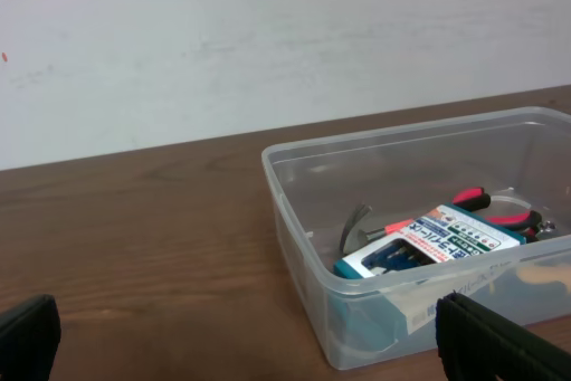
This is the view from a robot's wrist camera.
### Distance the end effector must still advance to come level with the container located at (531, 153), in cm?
28.7 centimetres

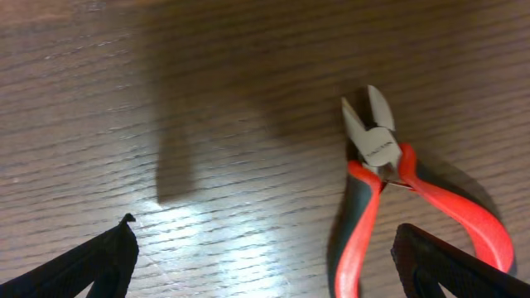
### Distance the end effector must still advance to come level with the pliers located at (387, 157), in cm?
2.1 centimetres

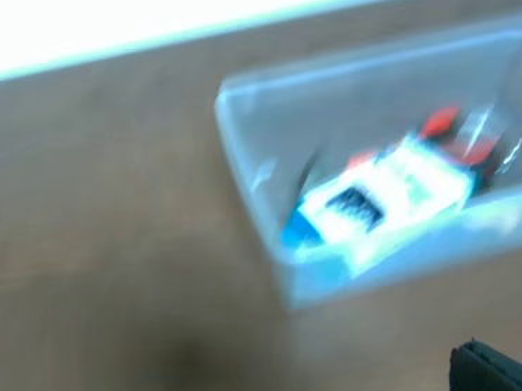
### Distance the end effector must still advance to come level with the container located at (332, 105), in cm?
37.1 centimetres

